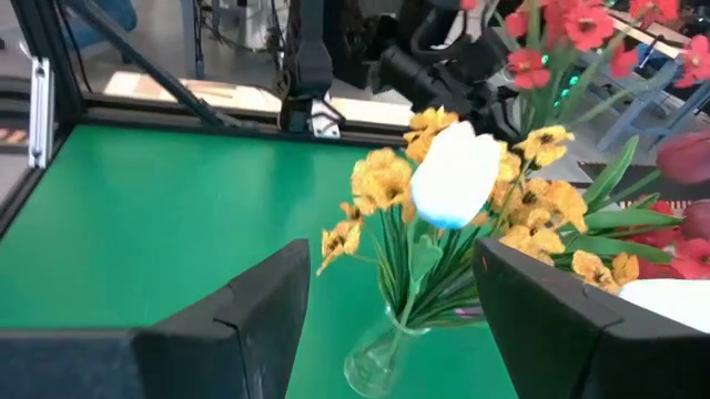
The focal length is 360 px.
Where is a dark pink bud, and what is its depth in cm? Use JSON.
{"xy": [683, 153], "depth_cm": 25.1}
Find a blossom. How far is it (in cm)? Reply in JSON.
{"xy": [449, 197], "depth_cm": 15.7}
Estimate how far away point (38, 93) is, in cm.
49.6
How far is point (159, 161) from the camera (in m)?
0.555
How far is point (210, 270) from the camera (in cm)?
44.3
